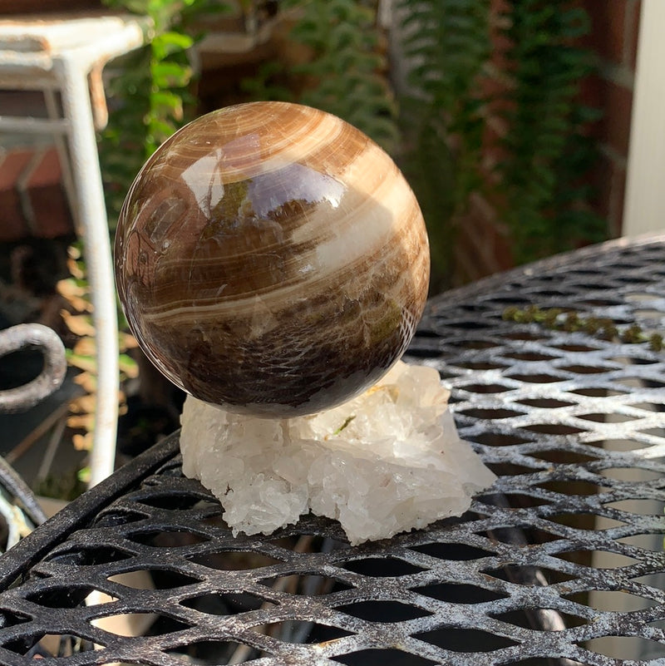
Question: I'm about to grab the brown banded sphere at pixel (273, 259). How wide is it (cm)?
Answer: About 8 cm

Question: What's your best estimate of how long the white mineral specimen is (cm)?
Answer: About 8 cm

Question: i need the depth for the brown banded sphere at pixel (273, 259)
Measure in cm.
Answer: About 27 cm

